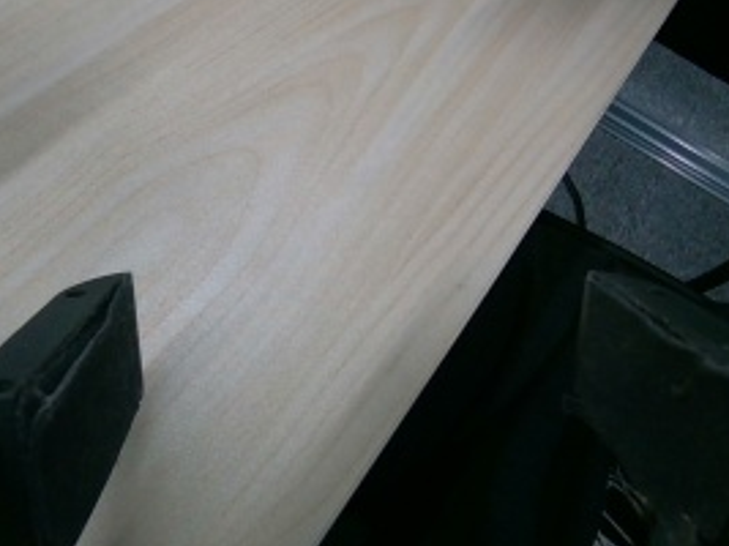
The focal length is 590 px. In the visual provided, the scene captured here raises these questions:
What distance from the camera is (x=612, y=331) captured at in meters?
0.087

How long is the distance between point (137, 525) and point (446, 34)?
151 millimetres

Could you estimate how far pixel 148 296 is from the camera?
0.381 feet

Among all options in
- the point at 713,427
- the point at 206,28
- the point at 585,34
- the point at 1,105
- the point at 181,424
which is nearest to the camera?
the point at 713,427

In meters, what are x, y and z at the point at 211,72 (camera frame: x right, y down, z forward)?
(-0.039, -0.051, 0.147)

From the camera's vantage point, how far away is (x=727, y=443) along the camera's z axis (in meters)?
0.067

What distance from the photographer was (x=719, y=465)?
0.068 metres

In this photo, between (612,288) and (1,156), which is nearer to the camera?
(612,288)

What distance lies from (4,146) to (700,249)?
1.214m

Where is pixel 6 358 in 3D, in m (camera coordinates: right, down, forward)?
(-0.041, 0.010, 0.065)

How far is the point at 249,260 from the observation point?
126 millimetres

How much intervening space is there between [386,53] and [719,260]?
3.764 feet

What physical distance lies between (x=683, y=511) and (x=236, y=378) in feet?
0.244

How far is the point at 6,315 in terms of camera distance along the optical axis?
0.107 metres

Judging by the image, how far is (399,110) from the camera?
0.157 m

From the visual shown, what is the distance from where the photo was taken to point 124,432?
0.089 metres

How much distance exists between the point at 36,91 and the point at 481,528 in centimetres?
17.4

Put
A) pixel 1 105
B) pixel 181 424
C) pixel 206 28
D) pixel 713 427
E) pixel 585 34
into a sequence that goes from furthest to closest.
pixel 585 34
pixel 206 28
pixel 1 105
pixel 181 424
pixel 713 427

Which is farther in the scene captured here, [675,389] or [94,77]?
[94,77]

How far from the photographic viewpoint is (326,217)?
0.136 metres

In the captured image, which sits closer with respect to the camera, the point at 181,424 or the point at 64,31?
the point at 181,424

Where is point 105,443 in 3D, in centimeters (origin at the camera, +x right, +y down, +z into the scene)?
(-3.5, 2.3, 7.8)

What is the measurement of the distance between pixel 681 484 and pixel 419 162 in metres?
0.096
